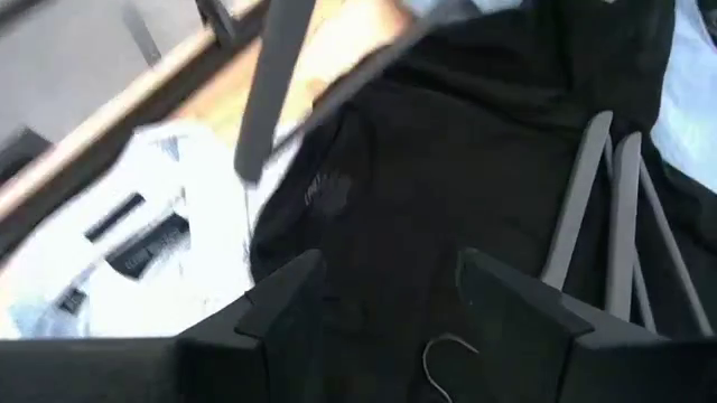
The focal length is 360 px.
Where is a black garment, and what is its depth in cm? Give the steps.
Location: (427, 175)
Endpoints: (374, 80), (548, 247)
Apparent size = sqrt((548 - 374)^2 + (247 - 80)^2) = 241 px
Physical size: about 23.9 cm
Depth = focal length * physical size / apparent size = 360 * 23.9 / 241 = 35.7 cm
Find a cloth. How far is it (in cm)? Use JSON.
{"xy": [75, 298], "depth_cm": 26.4}
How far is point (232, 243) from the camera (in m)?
0.30
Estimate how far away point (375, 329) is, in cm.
29.9
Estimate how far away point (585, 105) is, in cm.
39.0
